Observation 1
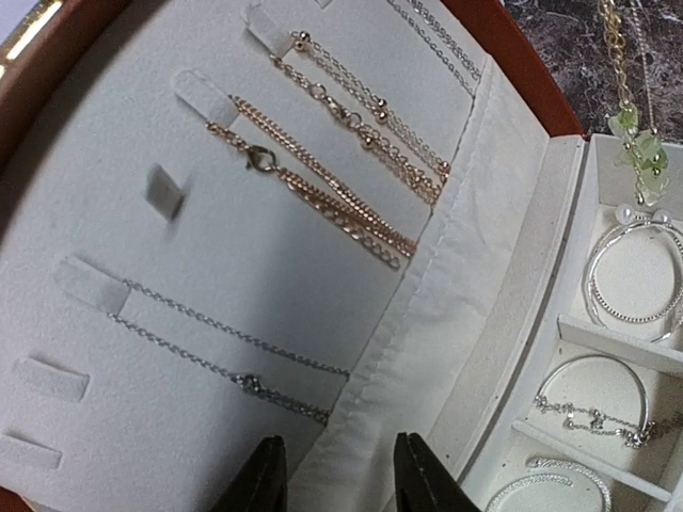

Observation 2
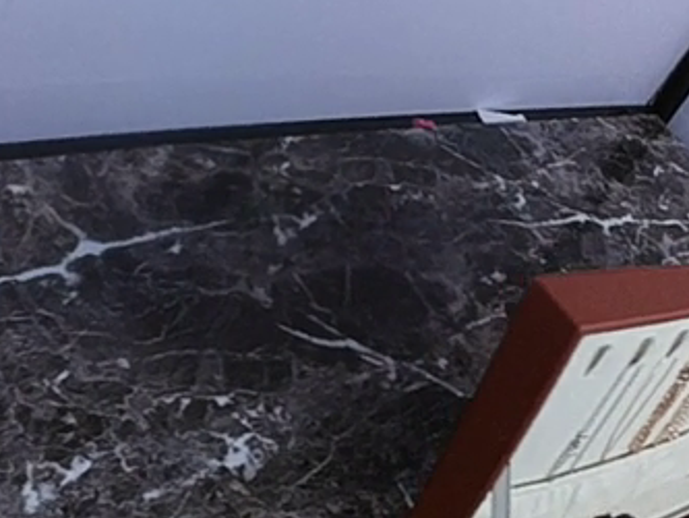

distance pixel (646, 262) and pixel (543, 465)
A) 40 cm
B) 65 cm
A
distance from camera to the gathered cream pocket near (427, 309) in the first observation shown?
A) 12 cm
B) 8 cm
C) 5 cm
A
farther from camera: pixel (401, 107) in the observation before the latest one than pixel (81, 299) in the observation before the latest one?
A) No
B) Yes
B
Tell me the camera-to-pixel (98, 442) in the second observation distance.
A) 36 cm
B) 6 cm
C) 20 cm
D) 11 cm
A
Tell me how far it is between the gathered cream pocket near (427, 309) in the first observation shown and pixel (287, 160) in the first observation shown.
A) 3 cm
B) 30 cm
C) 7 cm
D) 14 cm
C
